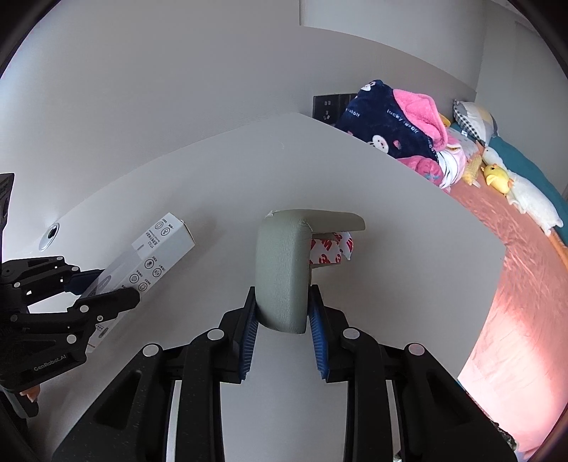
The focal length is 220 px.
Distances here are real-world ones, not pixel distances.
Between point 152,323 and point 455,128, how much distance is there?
1.91 m

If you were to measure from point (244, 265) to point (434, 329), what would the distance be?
0.590 feet

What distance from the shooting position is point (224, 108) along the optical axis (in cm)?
34.9

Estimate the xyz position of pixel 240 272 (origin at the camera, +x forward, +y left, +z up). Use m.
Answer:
(0.186, 0.038, -0.029)

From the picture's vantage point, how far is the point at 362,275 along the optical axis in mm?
182

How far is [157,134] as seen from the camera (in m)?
0.30

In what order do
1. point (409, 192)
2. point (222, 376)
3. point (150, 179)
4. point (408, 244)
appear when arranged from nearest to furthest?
point (222, 376)
point (408, 244)
point (409, 192)
point (150, 179)

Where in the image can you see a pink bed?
[515, 320]

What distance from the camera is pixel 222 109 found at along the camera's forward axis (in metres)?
0.35

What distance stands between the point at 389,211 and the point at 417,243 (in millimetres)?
51

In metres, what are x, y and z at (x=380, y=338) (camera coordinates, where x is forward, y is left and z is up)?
(0.145, -0.074, -0.077)

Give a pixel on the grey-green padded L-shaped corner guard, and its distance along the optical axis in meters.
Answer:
(284,270), 0.092 meters

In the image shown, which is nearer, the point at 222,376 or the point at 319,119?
the point at 222,376

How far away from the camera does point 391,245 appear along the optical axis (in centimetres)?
20.2

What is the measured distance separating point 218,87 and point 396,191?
0.34 meters

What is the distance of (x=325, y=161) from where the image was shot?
0.986ft

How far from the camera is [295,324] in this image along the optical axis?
90 millimetres

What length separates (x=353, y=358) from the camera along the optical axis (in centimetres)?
6.7

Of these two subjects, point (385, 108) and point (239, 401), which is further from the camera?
point (385, 108)
